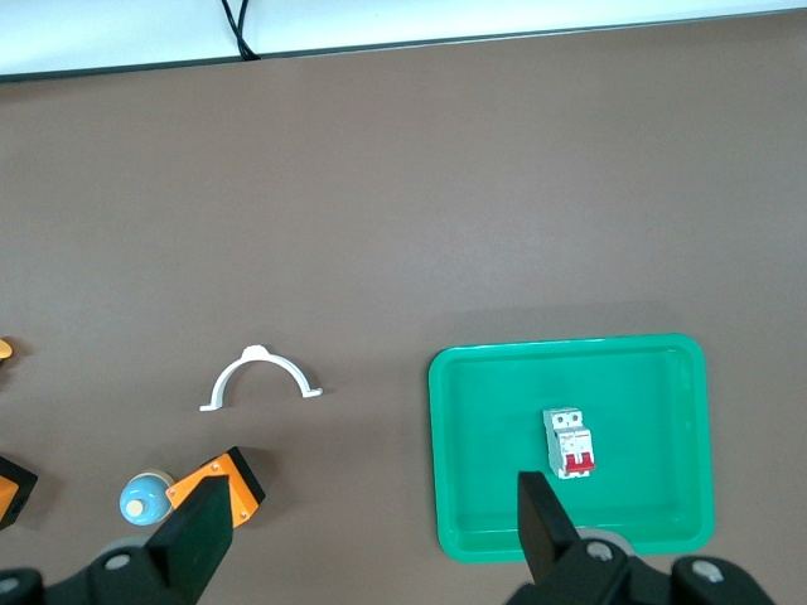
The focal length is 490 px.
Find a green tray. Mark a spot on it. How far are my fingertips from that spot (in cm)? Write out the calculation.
Where the fingertips would meet: at (374, 482), depth ~ 16.4 cm
Green tray: at (479, 504), depth ~ 61.4 cm
Ahead = object depth - fingertip depth = 61.4 - 16.4 = 45.0 cm
Right of the fingertips ~ 10.3 cm
Down from the fingertips ~ 19.3 cm
Straight-line distance = sqrt(ahead**2 + right**2 + down**2) = sqrt(45.0**2 + 10.3**2 + 19.3**2) = 50.0 cm
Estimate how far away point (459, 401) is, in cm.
61.5
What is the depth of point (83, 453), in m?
0.626
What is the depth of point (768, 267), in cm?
60.5
